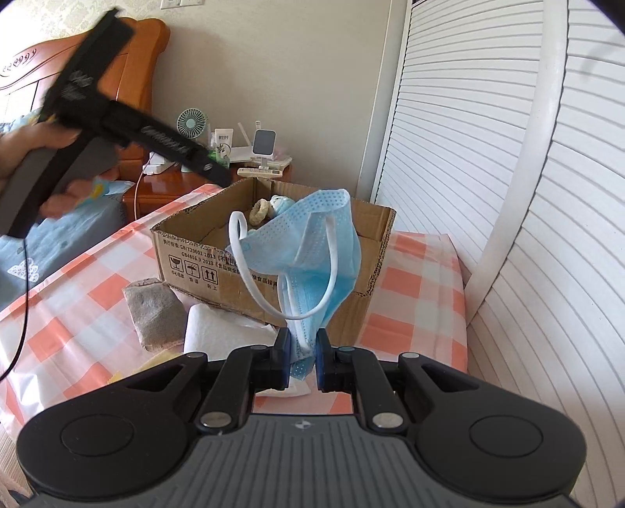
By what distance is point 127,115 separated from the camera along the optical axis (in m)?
0.155

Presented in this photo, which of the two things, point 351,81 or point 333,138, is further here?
point 333,138

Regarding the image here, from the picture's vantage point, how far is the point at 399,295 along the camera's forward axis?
37.6cm

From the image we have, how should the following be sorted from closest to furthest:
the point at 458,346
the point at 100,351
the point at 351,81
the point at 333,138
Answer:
1. the point at 100,351
2. the point at 458,346
3. the point at 351,81
4. the point at 333,138

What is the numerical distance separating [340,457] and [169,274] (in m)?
0.332

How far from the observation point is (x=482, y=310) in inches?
14.77

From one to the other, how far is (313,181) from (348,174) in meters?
0.140

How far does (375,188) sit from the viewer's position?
108.5 cm

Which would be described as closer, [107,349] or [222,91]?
[107,349]

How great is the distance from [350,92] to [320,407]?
103.9 cm

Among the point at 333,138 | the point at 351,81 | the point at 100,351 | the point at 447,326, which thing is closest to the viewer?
the point at 100,351

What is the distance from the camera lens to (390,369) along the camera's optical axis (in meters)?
0.088

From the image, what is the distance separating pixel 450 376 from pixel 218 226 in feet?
1.372

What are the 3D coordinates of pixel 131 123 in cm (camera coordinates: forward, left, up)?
(15.9, 12.0, 10.1)

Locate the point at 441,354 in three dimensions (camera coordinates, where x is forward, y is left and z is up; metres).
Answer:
(0.294, -0.158, -0.098)

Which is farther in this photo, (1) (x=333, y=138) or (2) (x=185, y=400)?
(1) (x=333, y=138)

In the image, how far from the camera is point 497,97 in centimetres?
35.9

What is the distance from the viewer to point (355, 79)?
888mm

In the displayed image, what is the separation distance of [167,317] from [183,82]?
3.292ft

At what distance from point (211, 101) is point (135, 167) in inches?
14.63

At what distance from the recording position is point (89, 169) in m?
0.160

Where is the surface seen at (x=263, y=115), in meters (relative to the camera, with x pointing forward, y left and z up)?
(0.968, 0.146, 0.565)

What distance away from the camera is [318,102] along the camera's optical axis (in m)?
0.942
